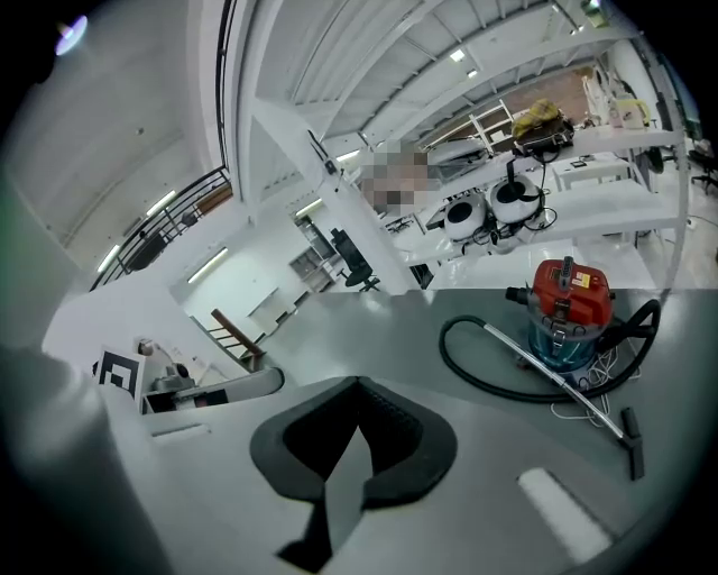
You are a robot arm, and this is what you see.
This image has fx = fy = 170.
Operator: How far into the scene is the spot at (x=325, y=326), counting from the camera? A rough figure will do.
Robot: I'd estimate 222 cm.
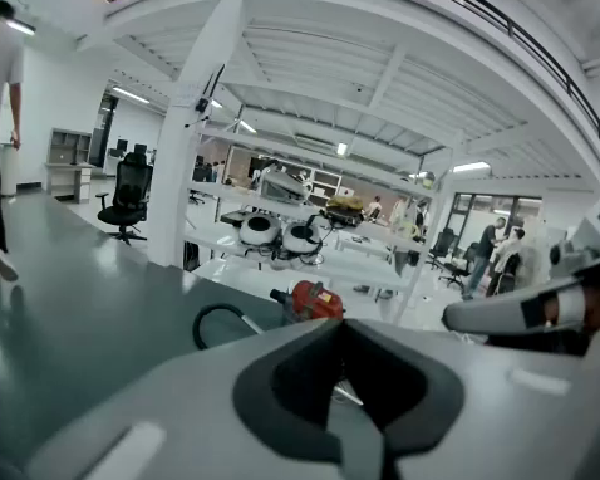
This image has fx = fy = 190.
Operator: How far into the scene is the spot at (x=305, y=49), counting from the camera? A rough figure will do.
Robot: I'd estimate 173 cm.
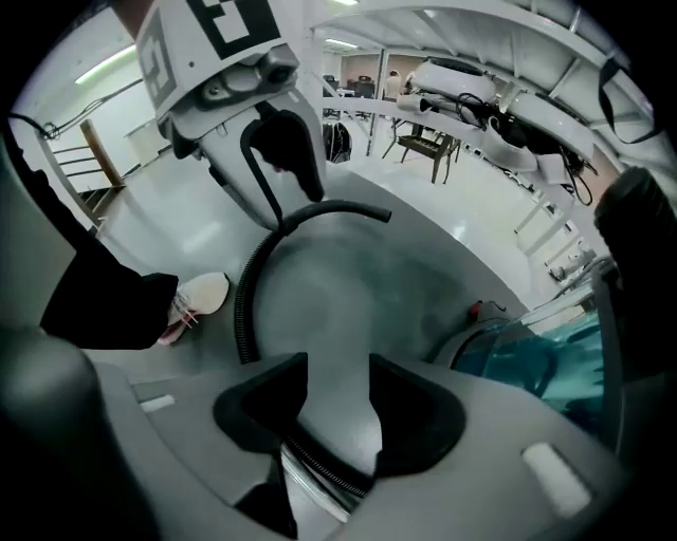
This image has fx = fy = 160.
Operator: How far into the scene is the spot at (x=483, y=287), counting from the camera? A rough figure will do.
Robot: I'd estimate 39 cm.
